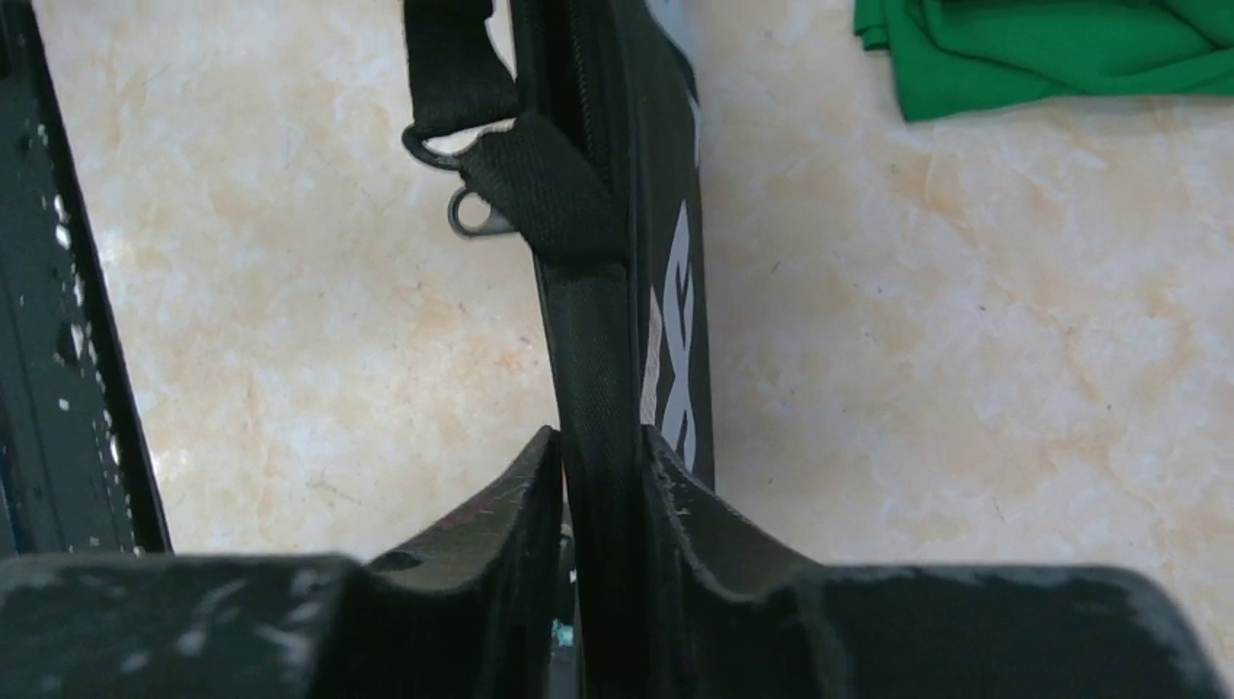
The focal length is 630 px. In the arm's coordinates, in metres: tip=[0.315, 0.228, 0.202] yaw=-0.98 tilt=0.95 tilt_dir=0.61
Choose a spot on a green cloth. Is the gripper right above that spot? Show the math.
Green cloth: pixel (987, 54)
Where the gripper would land: (600, 440)
Offset right in the picture ≈ 0.190 m
Offset up in the picture ≈ 0.187 m
Picture right, in the arm's axes = (cos(yaw), sin(yaw)) = (cos(-0.98), sin(-0.98)) = (0.557, -0.830)
Picture up, in the arm's axes = (-sin(yaw), cos(yaw)) = (0.830, 0.557)
Move = offset right × picture right + offset up × picture up = 0.190 × (0.557, -0.830) + 0.187 × (0.830, 0.557) = (0.261, -0.054) m
New position = tip + move = (0.315, 0.228) + (0.261, -0.054) = (0.576, 0.174) m
Length of the move = √(0.261² + (-0.054)²) = 0.267 m
Lined up (within 0.02 m)? 0.267 ≥ 0.02, so no
